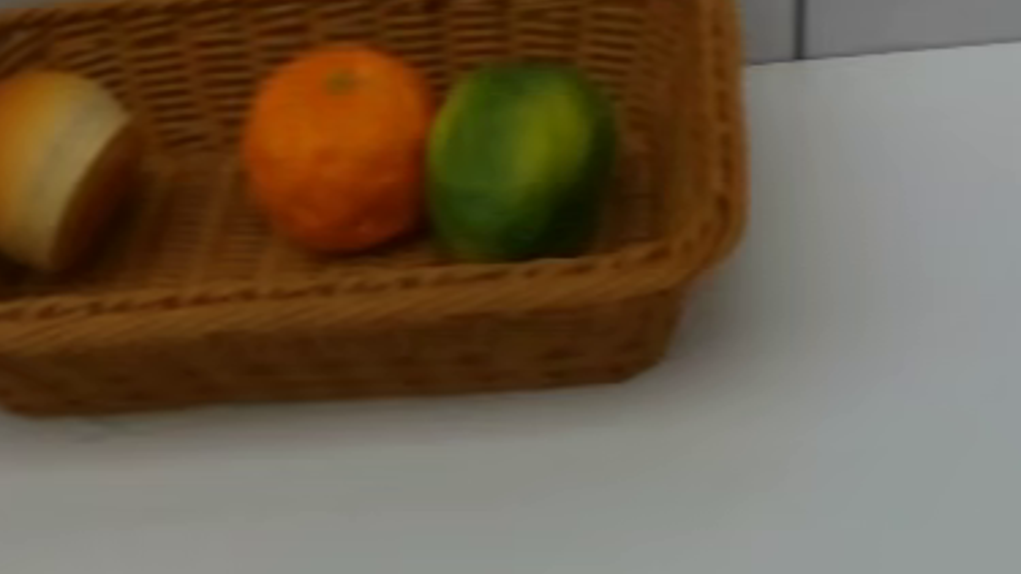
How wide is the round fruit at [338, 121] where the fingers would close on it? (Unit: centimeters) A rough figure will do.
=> Around 6 cm
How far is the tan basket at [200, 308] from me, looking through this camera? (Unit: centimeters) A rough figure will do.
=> Around 51 cm
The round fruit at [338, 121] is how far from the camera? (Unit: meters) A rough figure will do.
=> Around 0.57 m
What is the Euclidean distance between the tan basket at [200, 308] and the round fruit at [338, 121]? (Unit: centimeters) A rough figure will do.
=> Around 10 cm
